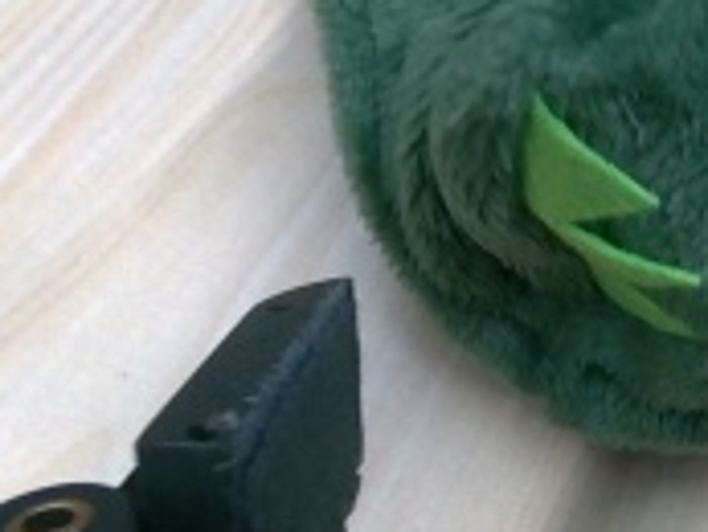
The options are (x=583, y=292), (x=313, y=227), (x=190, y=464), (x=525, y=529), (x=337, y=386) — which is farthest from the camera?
(x=313, y=227)

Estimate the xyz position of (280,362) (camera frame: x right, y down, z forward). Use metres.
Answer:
(-0.006, 0.009, 0.083)

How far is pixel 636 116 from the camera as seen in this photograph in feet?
0.34

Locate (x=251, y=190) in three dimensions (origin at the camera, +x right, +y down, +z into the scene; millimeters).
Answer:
(-20, -16, 196)

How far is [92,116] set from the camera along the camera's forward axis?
0.21 meters

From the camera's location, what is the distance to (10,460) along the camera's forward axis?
175 mm

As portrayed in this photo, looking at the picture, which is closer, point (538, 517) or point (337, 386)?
point (337, 386)

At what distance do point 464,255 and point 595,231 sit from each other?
0.081 feet

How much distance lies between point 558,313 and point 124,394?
0.291ft

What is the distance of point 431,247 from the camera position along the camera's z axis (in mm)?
132

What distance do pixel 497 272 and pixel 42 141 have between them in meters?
0.12

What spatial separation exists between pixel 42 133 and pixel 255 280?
0.06 metres

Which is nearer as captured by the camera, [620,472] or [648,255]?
[648,255]

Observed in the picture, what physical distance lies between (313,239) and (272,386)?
0.11 meters

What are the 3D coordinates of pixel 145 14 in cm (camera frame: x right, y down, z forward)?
(-4.7, -5.9, 22.6)

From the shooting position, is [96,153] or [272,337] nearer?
[272,337]

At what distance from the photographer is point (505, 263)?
0.13 meters

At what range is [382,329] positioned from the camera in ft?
0.57

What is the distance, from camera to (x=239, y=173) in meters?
0.20

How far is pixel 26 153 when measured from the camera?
21.0cm

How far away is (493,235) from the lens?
0.12m

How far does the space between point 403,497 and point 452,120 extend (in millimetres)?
74

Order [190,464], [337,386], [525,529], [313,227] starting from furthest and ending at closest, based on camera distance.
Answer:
[313,227] > [525,529] > [337,386] > [190,464]
